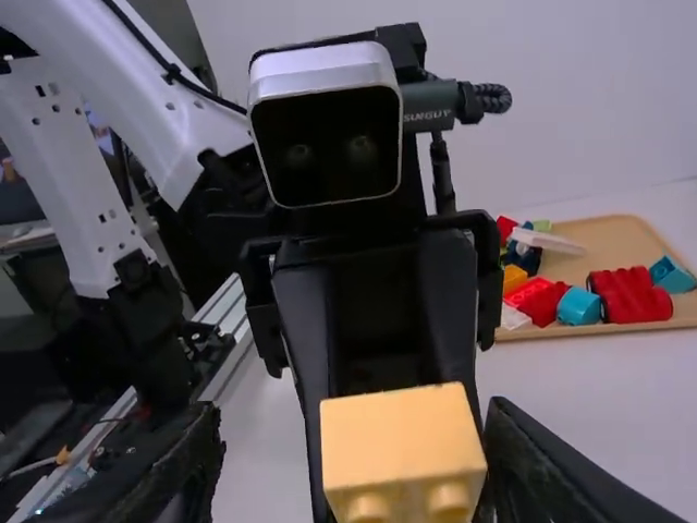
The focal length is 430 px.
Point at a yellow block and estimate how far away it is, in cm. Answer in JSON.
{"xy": [403, 457], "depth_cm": 7.9}
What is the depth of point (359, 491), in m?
0.078
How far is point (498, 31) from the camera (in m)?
0.641
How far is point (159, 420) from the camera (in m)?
0.446
